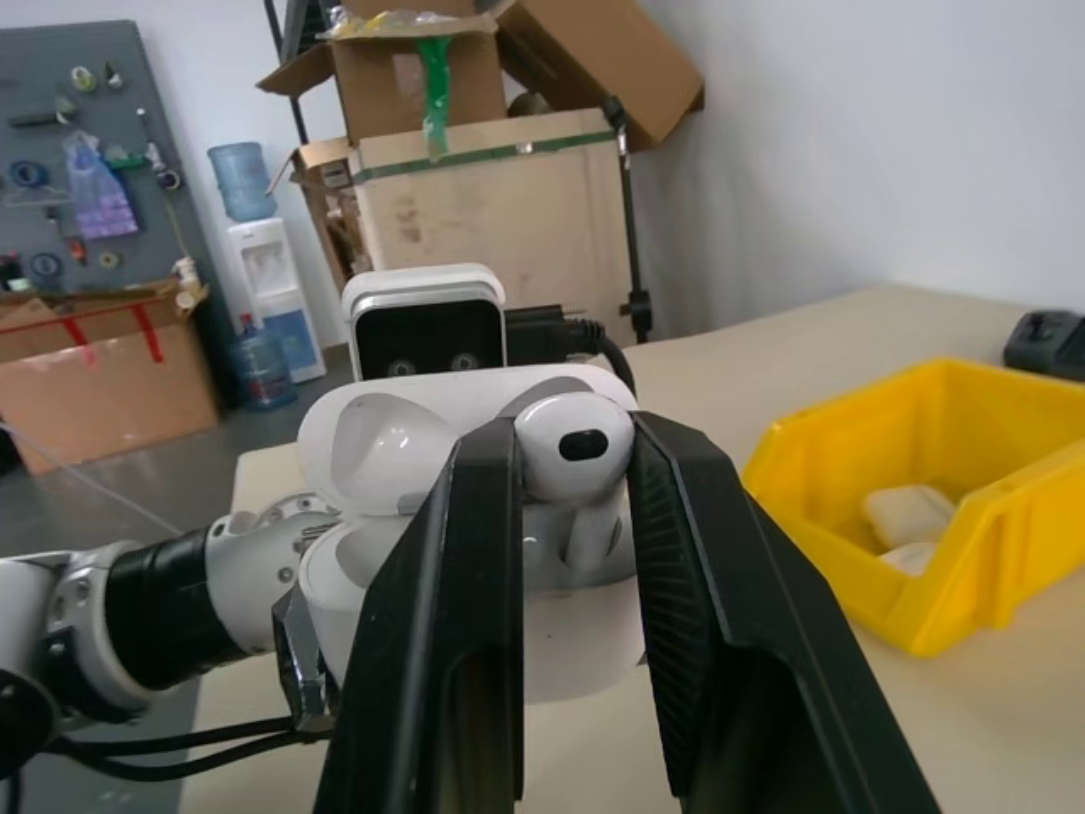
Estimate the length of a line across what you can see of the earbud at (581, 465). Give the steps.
Actual size ≈ 2.6 cm
Edges: (568, 394), (599, 563)
Apparent size = √((599 - 568)² + (563 - 394)²) = 172 px
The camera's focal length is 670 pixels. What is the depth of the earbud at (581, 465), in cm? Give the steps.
Distance from the camera = focal length · actual size / apparent size = 670 · 2.6 / 172 = 10.1 cm
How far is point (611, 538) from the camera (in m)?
0.101
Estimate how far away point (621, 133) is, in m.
1.062
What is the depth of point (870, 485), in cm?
38.7
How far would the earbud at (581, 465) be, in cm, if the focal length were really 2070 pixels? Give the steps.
Distance from the camera = focal length · actual size / apparent size = 2070 · 2.6 / 172 = 31.3 cm
